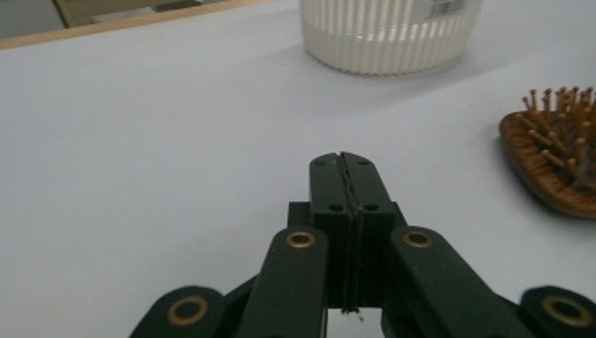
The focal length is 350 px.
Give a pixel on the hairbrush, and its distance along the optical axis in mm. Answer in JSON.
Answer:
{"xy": [583, 163], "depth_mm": 170}

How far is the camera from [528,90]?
263 millimetres

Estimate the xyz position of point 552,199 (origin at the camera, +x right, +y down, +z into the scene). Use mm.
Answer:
(123, 15, 168)

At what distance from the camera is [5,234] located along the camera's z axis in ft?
0.57

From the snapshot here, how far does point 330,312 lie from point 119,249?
10.3 centimetres

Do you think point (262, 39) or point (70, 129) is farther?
point (262, 39)

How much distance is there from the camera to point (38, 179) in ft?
0.66

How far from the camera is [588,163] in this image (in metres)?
0.17

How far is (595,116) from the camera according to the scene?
18.0 centimetres

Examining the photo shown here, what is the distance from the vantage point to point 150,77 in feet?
0.94

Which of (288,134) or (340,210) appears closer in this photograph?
(340,210)

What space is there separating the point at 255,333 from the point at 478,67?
1.008 feet

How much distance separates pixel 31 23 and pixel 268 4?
1131 millimetres

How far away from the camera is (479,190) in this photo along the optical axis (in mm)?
188

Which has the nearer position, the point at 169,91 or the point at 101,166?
the point at 101,166

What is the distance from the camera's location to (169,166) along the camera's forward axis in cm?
20.8

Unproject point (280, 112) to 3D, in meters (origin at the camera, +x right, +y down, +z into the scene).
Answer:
(-0.012, -0.039, 0.247)

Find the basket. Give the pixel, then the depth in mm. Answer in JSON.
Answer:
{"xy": [388, 17], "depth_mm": 242}

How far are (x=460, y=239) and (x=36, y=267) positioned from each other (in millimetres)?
195
